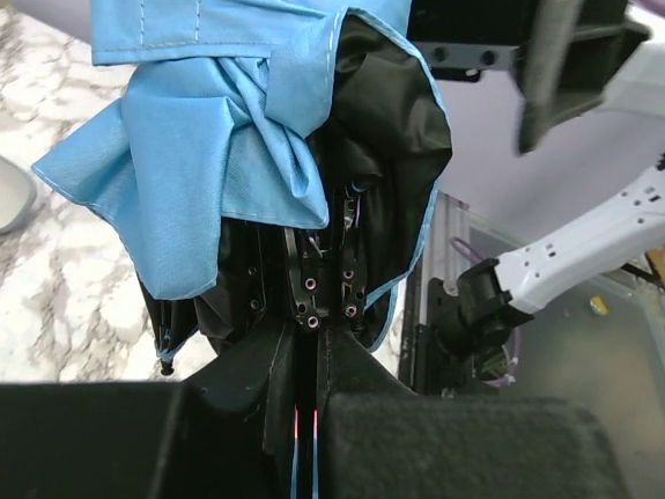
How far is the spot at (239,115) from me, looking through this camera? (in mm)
Maybe 101 mm.
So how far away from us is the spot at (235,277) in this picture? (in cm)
Around 11.6 cm.
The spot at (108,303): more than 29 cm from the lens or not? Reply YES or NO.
YES
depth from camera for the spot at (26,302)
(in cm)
About 44.1 cm.
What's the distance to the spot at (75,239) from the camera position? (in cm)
It's about 50.2 cm away.
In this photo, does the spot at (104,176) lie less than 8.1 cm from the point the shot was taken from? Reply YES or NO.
NO
